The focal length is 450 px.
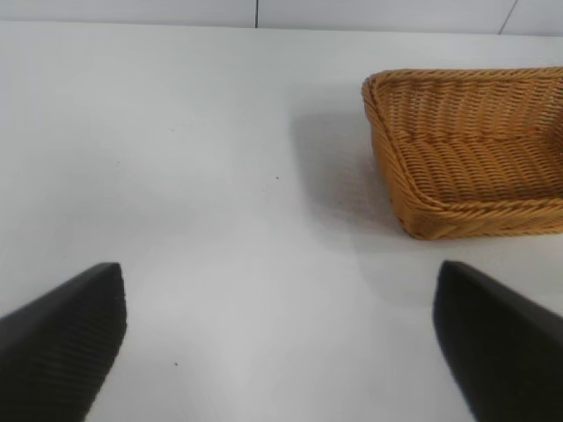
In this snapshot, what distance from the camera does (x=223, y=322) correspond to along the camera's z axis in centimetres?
39.3

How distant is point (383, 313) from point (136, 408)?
220 mm

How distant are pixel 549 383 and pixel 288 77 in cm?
57.0

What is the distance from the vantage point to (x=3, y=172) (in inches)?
18.51

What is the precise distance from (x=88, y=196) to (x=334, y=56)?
1.277 ft

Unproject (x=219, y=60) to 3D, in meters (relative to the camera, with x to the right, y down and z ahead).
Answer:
(-0.091, -0.191, 0.624)

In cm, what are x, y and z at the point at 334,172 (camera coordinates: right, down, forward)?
(5.6, -2.9, 50.8)

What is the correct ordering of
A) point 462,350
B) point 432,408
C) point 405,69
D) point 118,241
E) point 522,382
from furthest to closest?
1. point 405,69
2. point 118,241
3. point 432,408
4. point 462,350
5. point 522,382

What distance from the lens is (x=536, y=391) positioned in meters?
0.080

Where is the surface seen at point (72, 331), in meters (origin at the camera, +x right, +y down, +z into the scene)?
(-0.044, 0.028, 0.095)

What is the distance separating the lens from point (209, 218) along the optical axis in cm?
45.6

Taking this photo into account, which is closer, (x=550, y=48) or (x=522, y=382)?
(x=522, y=382)

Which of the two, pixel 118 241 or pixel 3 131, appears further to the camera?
pixel 3 131

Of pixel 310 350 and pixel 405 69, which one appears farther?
pixel 405 69

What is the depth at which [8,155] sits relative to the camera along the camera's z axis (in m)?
0.485

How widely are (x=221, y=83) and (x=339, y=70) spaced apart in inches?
6.54

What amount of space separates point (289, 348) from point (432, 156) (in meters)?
0.278

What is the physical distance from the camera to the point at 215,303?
40.2cm

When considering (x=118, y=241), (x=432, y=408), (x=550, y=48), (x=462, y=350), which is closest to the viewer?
(x=462, y=350)

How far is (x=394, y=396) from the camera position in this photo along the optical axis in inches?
14.51

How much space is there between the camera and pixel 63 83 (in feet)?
1.849

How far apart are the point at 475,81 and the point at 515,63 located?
0.758 feet

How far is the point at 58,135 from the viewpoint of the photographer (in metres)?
0.508
